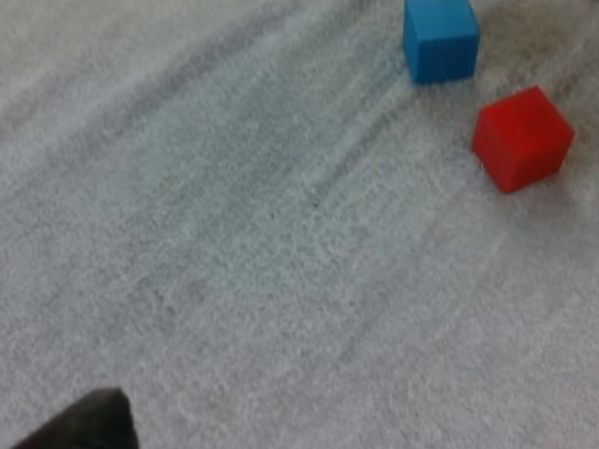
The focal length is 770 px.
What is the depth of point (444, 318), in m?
0.394
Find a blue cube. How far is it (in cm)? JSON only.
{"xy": [440, 31], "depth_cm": 45.6}
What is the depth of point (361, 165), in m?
0.446
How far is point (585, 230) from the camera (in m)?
0.421
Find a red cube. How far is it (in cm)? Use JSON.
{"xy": [522, 140], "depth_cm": 41.2}
